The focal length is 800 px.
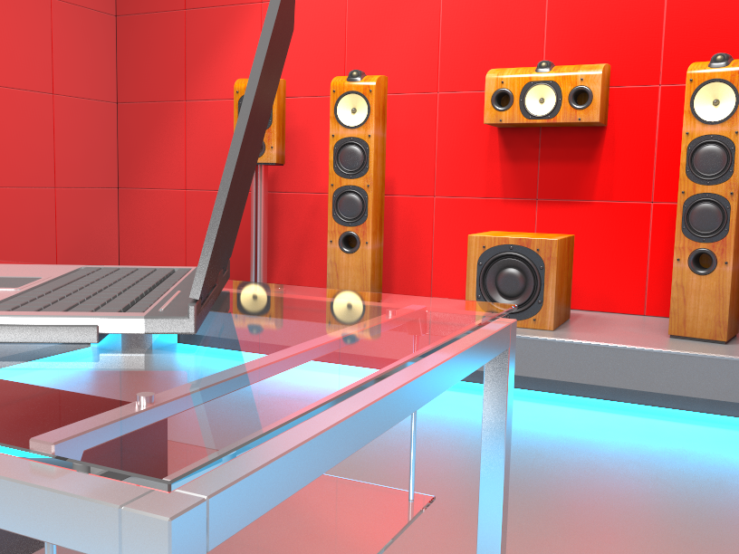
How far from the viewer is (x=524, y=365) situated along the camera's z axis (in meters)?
3.04

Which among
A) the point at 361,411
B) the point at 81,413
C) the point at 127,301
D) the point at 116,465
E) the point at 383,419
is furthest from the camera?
the point at 127,301

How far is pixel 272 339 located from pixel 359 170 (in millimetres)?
2953

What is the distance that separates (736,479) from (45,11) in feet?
12.6

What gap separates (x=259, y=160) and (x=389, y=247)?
812 millimetres

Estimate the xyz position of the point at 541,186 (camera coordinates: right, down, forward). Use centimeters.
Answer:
(79, -42, 374)

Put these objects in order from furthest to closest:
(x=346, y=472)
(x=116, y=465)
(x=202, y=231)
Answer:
(x=202, y=231) > (x=346, y=472) > (x=116, y=465)

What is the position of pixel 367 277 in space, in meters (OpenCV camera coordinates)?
(-0.01, 0.00, 3.55)

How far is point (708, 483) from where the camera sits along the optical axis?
2263mm

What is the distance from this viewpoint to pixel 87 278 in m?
0.77

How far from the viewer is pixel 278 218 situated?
4328 mm

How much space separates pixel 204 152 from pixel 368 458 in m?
2.62

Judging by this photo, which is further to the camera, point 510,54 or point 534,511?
point 510,54

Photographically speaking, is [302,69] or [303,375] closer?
[303,375]

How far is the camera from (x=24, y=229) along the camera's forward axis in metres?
4.14

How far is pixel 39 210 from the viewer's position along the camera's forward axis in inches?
166

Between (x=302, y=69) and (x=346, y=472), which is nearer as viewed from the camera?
(x=346, y=472)

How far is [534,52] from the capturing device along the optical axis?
145 inches

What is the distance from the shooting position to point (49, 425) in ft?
1.22

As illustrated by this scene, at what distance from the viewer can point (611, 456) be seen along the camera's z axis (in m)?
2.46

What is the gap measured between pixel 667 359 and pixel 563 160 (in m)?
1.19

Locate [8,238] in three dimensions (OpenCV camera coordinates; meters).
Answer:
(-1.85, -0.20, 4.05)

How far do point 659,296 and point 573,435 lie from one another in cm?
118
